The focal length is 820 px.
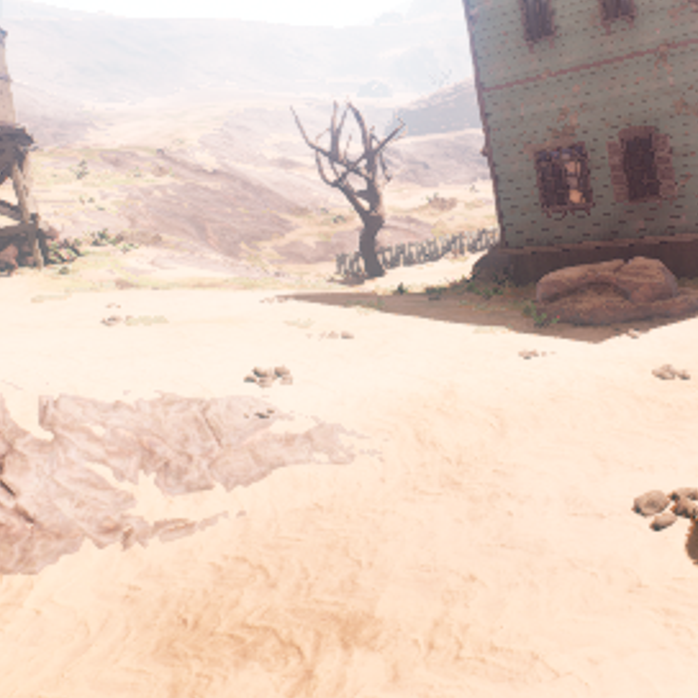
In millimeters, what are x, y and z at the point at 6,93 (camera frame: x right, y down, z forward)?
(-8551, -6538, 20872)

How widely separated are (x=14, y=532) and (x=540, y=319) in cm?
889

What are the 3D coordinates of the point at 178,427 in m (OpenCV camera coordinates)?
(-1.81, 0.76, 9.54)

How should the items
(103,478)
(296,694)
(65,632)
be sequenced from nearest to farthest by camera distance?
(296,694), (65,632), (103,478)

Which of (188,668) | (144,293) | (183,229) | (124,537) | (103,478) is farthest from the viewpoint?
(183,229)

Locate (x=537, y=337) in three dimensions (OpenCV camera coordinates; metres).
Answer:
(3.15, -0.25, 13.50)

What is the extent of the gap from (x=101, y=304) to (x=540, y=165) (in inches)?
406

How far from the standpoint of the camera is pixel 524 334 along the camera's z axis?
13.8 meters

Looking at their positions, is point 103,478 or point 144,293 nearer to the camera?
point 103,478

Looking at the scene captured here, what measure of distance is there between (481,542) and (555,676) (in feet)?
6.21

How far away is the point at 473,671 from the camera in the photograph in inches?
217

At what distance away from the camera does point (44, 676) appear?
6.63 meters

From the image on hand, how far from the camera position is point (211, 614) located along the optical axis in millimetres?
6994

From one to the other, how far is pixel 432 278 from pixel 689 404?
1643 centimetres

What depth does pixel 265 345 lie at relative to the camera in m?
13.2

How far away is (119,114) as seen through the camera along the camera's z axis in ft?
234

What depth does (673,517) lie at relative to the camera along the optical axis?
677 cm

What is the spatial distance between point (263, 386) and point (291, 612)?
156 inches

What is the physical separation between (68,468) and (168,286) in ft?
42.5

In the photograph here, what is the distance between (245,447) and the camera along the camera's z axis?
9441 millimetres

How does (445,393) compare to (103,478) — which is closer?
(103,478)

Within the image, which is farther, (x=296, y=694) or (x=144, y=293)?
(x=144, y=293)

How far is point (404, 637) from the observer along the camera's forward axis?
603cm
